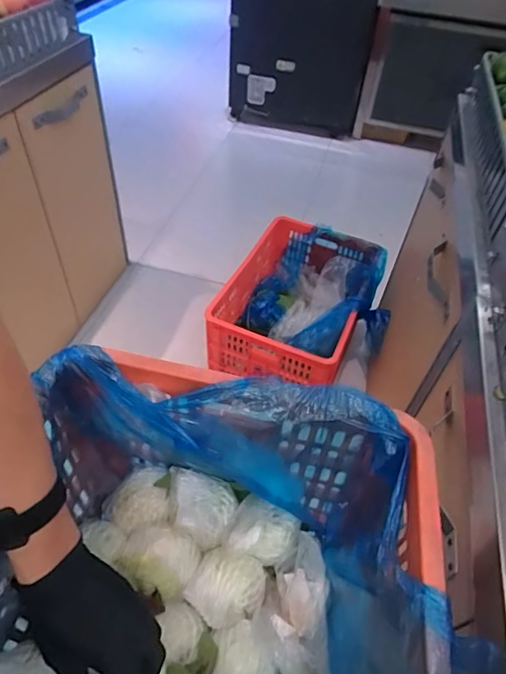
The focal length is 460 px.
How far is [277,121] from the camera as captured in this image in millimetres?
2707

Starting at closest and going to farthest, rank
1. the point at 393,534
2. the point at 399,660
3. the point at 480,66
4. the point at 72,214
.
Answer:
the point at 399,660 → the point at 393,534 → the point at 480,66 → the point at 72,214

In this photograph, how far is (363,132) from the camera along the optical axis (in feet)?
8.282

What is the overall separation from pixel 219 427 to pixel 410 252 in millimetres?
897

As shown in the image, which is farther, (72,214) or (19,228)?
(72,214)

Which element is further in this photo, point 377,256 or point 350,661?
point 377,256

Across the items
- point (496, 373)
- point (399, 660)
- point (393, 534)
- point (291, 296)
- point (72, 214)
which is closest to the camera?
point (399, 660)

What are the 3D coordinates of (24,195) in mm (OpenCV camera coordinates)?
(-582, -361, 1183)

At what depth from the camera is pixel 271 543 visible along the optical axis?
0.584m

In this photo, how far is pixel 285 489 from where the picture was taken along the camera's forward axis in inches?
22.71

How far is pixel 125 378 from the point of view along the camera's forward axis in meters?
0.516

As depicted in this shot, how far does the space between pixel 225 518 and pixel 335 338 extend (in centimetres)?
81.1

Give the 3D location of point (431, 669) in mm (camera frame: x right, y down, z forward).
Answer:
(130, 242, 334)

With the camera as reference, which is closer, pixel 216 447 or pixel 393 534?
pixel 393 534

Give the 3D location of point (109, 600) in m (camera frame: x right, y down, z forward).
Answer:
(-0.126, 0.231, 0.407)

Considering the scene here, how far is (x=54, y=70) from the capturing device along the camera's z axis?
3.945ft

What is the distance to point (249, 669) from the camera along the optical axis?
1.639ft

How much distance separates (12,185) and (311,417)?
3.440 feet

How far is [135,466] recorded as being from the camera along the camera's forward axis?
663 millimetres

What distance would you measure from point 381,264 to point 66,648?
4.475ft

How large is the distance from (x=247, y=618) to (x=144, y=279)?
1.570 metres

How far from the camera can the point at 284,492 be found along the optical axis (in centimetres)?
57.8

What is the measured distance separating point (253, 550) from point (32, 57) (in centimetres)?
119.9
